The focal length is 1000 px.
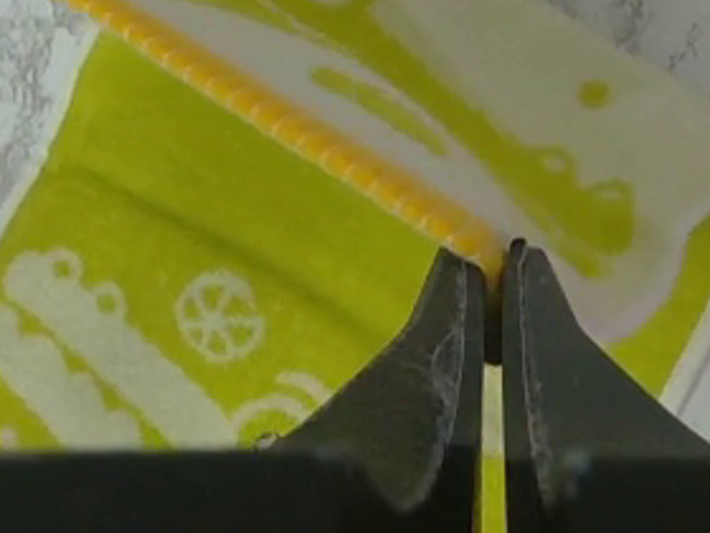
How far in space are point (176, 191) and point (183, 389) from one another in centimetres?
6.7

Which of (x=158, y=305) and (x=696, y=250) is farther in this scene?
(x=158, y=305)

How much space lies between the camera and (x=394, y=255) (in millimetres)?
321

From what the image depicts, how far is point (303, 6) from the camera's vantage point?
0.926ft

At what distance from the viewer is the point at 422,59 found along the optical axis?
284 mm

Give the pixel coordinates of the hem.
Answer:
(209, 72)

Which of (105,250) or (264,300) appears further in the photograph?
(105,250)

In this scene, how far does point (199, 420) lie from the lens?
35.1 cm

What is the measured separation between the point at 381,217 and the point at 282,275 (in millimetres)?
39

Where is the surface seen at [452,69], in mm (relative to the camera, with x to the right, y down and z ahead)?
(28, -57, 284)

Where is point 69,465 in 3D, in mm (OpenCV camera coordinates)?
(-10, 7, 38)

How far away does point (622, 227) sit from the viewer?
0.865ft

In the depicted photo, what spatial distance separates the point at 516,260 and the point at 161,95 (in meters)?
0.244

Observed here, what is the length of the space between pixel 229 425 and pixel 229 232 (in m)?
0.063

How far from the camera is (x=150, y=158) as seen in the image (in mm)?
359

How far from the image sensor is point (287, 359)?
0.334 metres

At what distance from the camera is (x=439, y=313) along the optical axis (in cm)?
11.8

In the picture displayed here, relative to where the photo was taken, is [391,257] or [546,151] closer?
[546,151]
